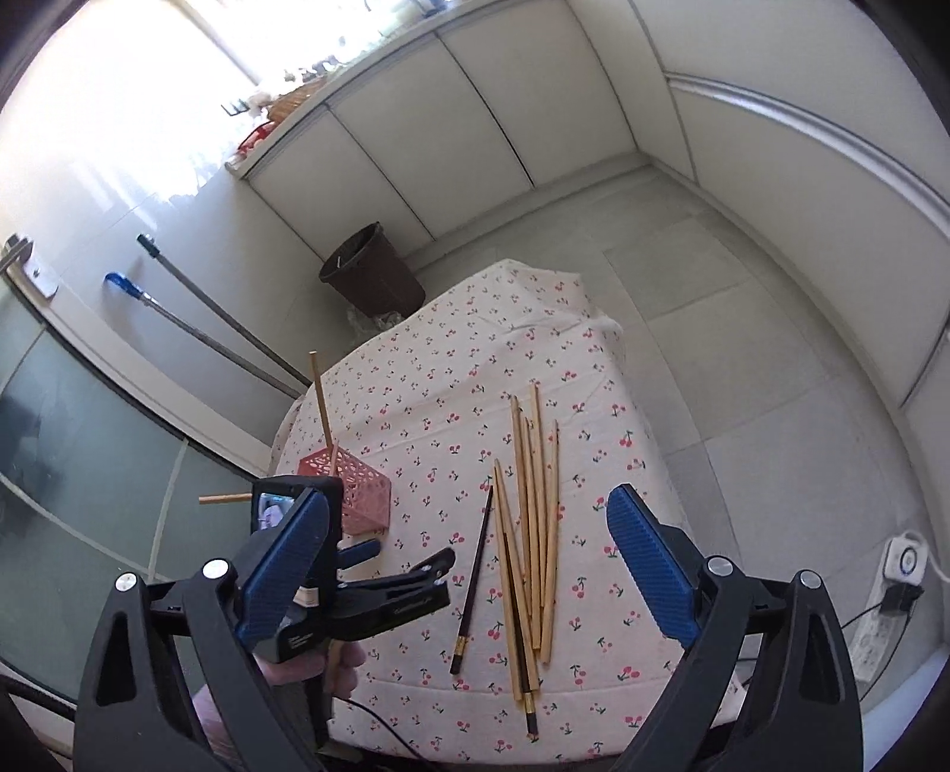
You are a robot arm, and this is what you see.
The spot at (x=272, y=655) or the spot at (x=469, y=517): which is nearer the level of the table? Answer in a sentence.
It's the spot at (x=469, y=517).
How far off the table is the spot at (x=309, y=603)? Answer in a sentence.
It's 185 millimeters up.
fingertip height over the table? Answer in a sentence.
I'd estimate 208 millimeters.
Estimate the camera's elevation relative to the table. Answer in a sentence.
It's 316 millimeters up.
